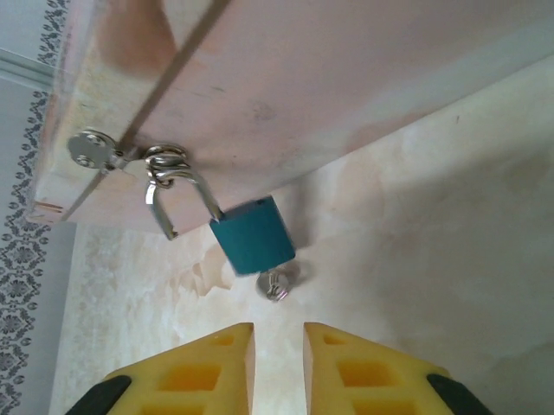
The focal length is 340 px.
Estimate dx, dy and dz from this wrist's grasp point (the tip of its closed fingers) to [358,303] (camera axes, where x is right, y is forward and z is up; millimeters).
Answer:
(26, 16, 5)

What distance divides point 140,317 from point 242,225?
19.4 cm

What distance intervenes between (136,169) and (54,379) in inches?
23.07

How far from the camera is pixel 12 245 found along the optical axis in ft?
1.989

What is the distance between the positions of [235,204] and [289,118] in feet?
0.262

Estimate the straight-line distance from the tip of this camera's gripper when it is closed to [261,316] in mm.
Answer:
56

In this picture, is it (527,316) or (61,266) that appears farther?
(61,266)

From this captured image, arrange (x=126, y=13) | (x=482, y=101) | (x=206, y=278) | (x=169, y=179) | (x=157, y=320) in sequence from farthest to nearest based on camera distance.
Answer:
(x=157, y=320) > (x=206, y=278) > (x=169, y=179) > (x=482, y=101) > (x=126, y=13)

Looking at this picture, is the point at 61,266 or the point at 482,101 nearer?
the point at 482,101

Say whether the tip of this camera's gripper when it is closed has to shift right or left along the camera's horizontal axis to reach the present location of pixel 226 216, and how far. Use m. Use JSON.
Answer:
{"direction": "left", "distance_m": 0.019}

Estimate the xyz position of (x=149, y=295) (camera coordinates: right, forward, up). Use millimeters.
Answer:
(-98, 261, -65)

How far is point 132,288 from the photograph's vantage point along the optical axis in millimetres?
296

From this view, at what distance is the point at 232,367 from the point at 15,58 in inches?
33.00

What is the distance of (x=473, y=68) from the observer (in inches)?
3.21

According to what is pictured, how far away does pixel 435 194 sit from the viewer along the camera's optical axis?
9.5 cm

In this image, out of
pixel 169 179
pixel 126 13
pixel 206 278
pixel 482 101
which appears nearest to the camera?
pixel 126 13

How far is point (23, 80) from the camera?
26.43 inches

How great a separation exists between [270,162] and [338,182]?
0.085 ft

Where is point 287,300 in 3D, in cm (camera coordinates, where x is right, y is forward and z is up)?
(0.4, 13.6, -3.6)

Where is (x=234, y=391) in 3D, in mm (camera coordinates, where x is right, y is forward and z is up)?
(-8, 60, -32)

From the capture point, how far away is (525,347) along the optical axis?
2.89 inches

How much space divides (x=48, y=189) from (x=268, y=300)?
101 millimetres

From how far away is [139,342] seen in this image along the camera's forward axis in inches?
10.27

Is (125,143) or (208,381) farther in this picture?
(125,143)

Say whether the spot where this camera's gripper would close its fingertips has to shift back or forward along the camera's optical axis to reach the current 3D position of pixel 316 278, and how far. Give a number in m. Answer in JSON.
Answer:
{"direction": "forward", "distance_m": 0.032}

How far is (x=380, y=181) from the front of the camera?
0.111m

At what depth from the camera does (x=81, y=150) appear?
10.4cm
